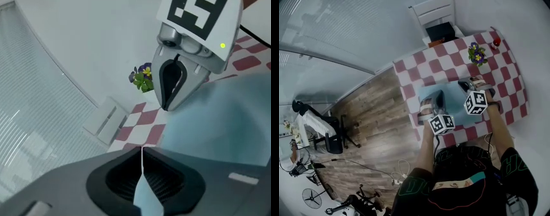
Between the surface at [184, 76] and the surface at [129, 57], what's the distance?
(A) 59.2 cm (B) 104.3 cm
A
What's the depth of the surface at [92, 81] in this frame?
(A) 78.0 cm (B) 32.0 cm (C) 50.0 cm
A
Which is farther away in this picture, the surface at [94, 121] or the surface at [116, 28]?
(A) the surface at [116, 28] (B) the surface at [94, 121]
B
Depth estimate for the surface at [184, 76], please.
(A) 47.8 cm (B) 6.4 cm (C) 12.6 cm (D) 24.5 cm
C
